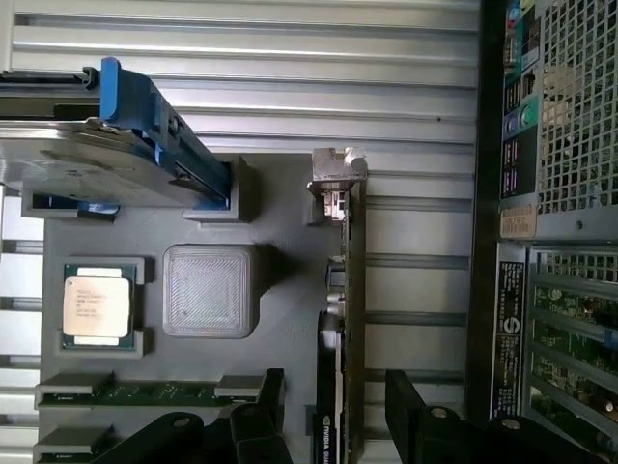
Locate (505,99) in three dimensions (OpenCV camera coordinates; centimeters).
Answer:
(12.6, -8.8, 24.1)

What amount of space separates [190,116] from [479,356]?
9.94 inches

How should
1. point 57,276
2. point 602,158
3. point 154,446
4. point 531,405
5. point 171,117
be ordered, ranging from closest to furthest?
point 154,446 < point 171,117 < point 602,158 < point 531,405 < point 57,276

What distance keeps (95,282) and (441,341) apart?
23.3 cm

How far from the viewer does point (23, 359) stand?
0.26m

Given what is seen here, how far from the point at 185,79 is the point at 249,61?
47mm

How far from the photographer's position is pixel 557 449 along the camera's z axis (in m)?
0.09

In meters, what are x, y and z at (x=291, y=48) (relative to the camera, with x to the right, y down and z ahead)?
(-0.012, -0.132, 0.267)

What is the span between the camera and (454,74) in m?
0.27

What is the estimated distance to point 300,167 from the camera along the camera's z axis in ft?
0.85

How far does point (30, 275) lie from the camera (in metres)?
0.26

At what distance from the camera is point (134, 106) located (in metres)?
0.10

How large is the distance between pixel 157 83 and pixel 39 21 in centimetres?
9.7

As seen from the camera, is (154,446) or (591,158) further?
(591,158)

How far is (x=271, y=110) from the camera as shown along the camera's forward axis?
0.27 metres

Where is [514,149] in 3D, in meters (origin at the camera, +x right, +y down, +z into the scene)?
(0.126, -0.053, 0.230)

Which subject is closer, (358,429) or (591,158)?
(591,158)

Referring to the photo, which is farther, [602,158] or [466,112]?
[466,112]

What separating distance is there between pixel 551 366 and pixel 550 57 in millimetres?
182

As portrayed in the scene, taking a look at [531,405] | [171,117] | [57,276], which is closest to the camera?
[171,117]

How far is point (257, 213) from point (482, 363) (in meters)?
0.18

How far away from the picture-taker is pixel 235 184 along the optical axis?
219 millimetres

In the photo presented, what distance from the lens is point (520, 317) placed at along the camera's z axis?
0.24 m
